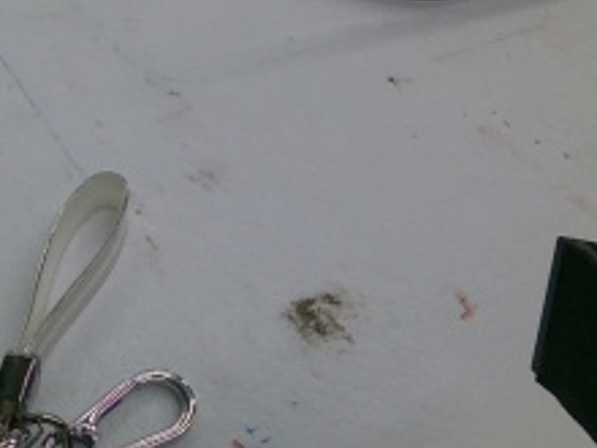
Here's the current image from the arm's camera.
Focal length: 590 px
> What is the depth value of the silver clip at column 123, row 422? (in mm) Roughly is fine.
160 millimeters
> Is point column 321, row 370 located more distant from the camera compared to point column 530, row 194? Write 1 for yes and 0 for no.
0
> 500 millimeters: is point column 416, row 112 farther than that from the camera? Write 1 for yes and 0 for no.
0
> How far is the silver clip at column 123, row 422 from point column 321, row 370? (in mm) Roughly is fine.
63 millimeters
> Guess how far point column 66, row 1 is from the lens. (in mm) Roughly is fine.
298 millimeters
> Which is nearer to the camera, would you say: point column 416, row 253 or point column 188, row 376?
Point column 188, row 376
